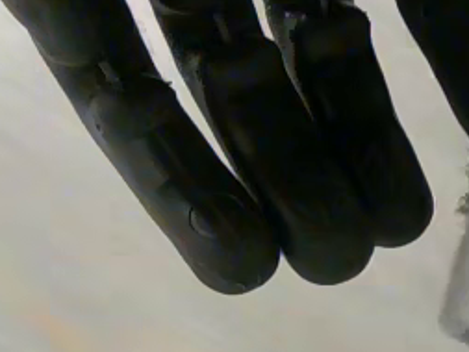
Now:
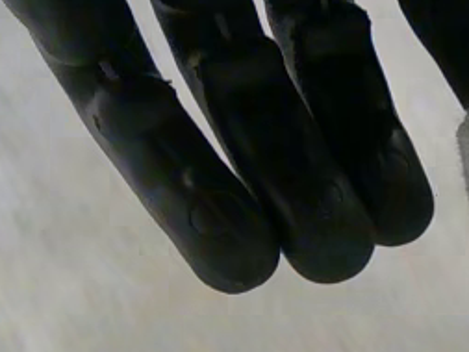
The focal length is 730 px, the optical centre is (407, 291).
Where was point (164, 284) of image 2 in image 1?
out of view
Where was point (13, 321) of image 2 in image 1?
out of view
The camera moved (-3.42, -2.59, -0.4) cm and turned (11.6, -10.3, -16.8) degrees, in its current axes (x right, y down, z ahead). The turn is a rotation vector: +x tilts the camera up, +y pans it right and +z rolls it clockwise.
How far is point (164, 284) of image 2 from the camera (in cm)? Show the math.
Match in image 1: out of view, so can't triangulate
Estimated depth ≈ 58.7 cm
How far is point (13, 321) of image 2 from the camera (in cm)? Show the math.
Match in image 1: out of view, so can't triangulate
Estimated depth ≈ 59.5 cm
